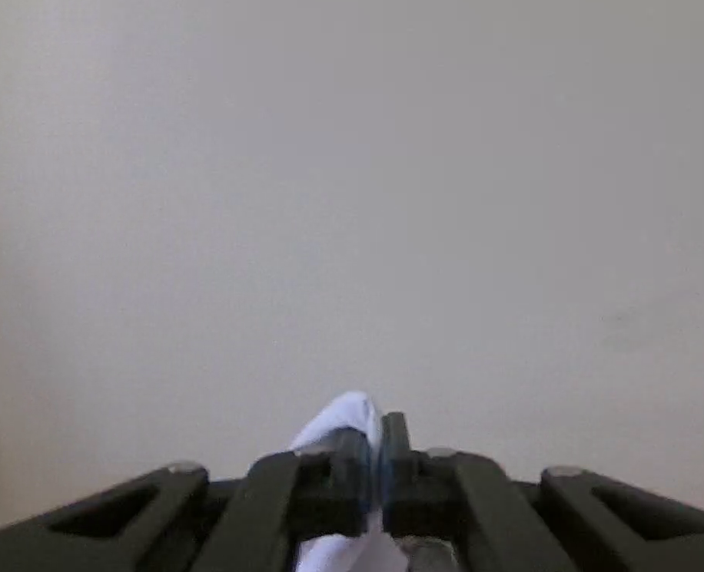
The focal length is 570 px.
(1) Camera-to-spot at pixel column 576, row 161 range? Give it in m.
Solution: 0.288 m
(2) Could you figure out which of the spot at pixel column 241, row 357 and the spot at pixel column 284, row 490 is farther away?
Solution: The spot at pixel column 241, row 357
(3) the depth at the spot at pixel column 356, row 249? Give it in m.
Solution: 0.342 m
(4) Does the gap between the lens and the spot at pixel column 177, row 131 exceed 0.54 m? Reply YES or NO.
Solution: NO
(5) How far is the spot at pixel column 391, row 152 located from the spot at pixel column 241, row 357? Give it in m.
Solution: 0.168 m
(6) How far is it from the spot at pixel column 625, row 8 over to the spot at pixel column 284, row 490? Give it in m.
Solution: 0.303 m
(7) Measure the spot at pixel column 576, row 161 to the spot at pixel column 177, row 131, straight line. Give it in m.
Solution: 0.261 m
